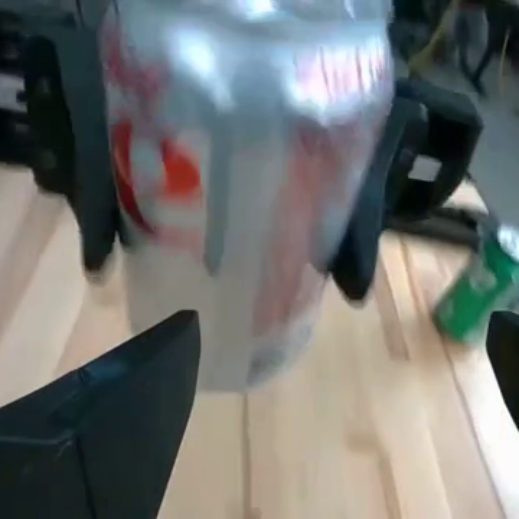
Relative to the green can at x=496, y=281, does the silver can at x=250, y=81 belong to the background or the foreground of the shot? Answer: The foreground.
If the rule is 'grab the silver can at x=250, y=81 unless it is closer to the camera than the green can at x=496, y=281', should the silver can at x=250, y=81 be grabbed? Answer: No.
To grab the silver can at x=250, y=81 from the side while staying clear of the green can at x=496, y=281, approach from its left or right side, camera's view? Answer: Left.
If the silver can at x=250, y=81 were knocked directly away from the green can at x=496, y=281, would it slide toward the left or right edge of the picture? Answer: Left.
